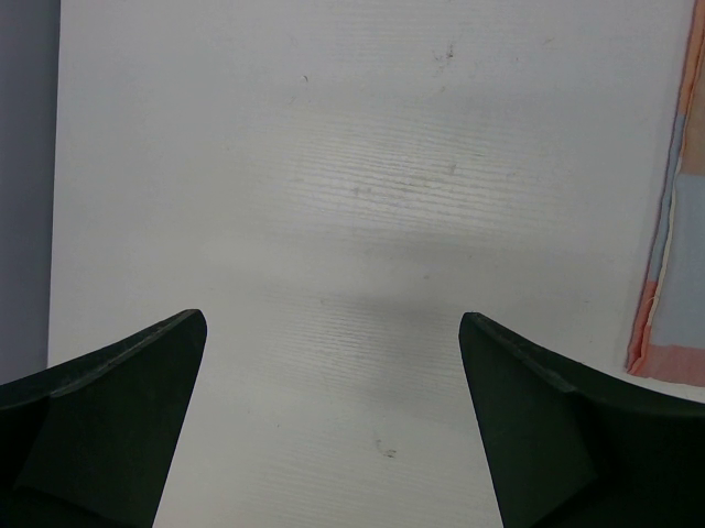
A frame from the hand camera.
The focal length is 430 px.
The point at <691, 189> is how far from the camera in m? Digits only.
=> 0.255
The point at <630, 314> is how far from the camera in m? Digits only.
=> 0.269
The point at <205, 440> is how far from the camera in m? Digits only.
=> 0.332
